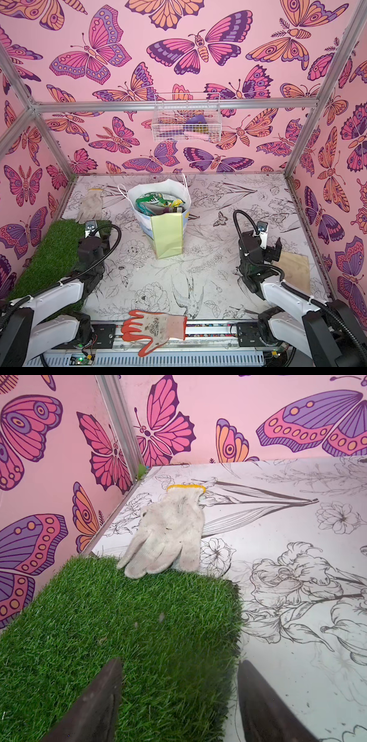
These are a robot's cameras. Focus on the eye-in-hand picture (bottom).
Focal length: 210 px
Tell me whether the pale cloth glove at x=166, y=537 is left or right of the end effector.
Left.
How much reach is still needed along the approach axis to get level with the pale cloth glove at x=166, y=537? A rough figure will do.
Approximately 24 centimeters.
